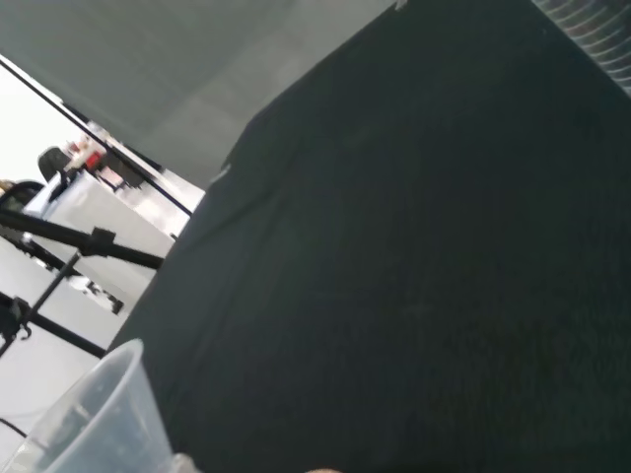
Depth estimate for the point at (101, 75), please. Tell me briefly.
2.01 m.

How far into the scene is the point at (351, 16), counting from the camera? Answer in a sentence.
That's 1.67 m.

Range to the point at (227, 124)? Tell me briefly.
Close to 2.07 m.

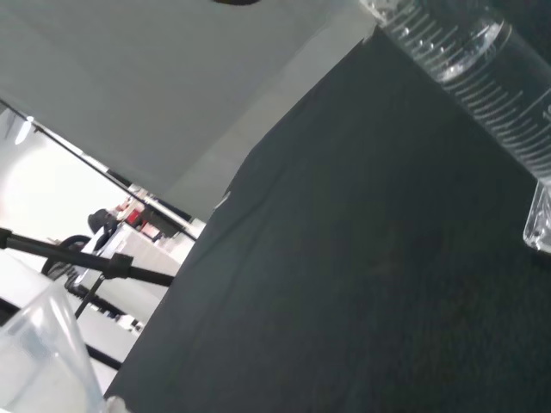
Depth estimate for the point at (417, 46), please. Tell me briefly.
0.16 m.

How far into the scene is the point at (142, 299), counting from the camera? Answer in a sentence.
That's 2.79 m.

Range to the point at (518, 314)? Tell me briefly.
Close to 0.18 m.

